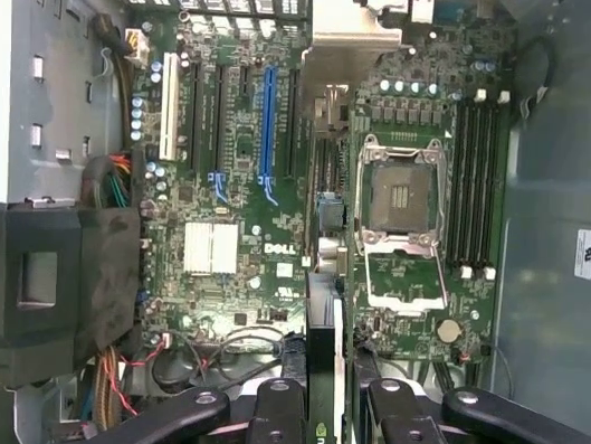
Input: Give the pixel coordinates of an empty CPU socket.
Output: (398, 196)
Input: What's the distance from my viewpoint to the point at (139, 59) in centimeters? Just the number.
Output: 34.9
